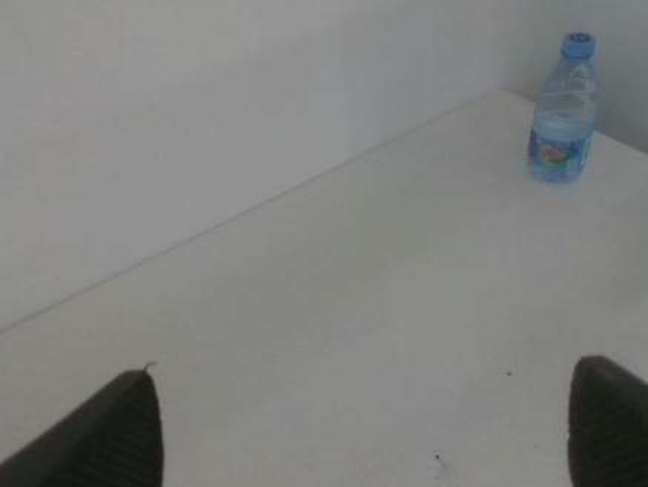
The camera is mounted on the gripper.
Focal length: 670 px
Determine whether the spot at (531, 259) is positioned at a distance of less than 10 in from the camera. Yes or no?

No

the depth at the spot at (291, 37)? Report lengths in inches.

The spot at (291, 37) sits about 27.0 in away.

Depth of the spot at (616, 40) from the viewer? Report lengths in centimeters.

Approximately 89.6 cm.

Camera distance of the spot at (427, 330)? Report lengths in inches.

24.2 in.

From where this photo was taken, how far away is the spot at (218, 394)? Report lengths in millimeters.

Maybe 586 mm.

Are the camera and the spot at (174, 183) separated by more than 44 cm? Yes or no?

Yes

